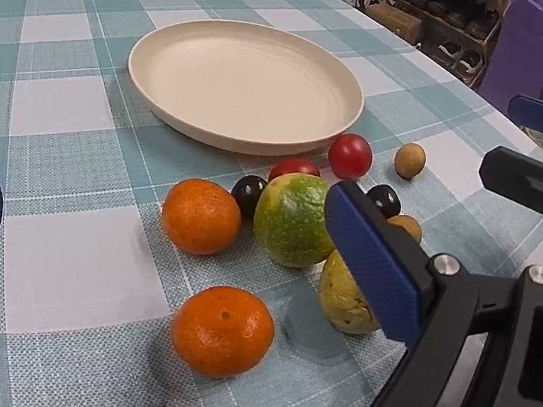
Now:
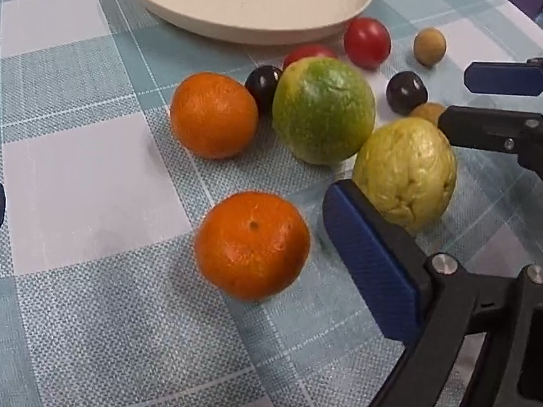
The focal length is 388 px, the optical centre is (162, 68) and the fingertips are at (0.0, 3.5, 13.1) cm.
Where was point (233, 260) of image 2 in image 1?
[204, 342]
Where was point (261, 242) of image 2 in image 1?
[230, 329]
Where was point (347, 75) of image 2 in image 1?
[323, 191]
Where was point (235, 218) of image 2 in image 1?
[210, 307]
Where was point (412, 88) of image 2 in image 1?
[387, 201]
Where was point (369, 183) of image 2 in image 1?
[333, 285]
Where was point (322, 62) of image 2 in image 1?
[302, 179]
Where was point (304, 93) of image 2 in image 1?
[283, 206]
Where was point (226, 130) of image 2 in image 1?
[210, 233]
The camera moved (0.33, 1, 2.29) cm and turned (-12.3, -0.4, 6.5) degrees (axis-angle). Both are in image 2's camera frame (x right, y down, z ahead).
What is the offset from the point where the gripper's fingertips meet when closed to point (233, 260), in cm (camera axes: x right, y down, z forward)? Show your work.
Same point in image 1: (204, 342)
Lens distortion: too large to triangulate
Estimated depth ≈ 11.3 cm
Right of the camera ≈ 2.3 cm
Down from the camera ≈ 6.2 cm
From the fingertips = (right, down, depth) - fingertips = (2.3, 6.2, 11.3) - (0.0, 3.5, 13.1) = (2.3, 2.7, -1.8) cm
Is that point where the fingertips would close? no
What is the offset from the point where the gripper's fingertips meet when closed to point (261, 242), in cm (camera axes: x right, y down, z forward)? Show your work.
Same point in image 1: (230, 329)
Lens distortion: too large to triangulate
Estimated depth ≈ 11.4 cm
Right of the camera ≈ 3.2 cm
Down from the camera ≈ 5.7 cm
From the fingertips = (right, down, depth) - fingertips = (3.2, 5.7, 11.4) - (0.0, 3.5, 13.1) = (3.2, 2.2, -1.7) cm
Is that point where the fingertips would close? maybe
